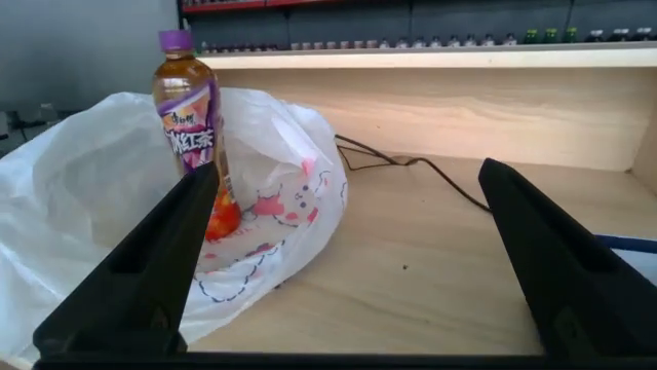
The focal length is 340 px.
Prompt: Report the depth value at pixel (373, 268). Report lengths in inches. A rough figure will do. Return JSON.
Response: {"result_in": 13}

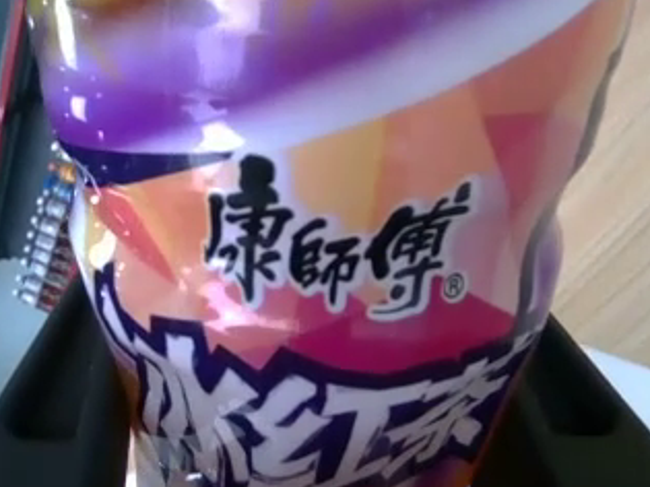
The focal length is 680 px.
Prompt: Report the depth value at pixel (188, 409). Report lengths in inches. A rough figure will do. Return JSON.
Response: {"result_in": 3}

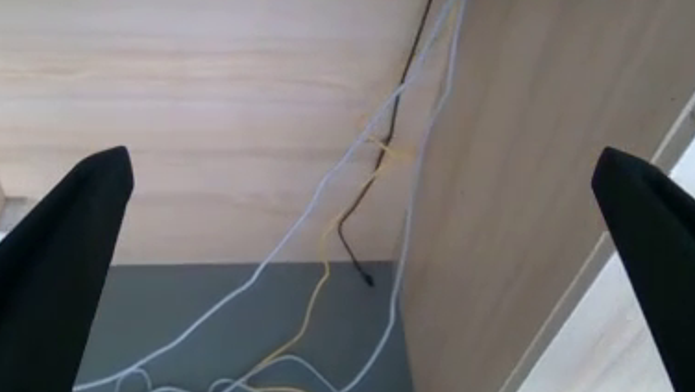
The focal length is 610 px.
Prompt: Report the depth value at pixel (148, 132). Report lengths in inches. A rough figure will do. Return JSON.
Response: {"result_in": 39}

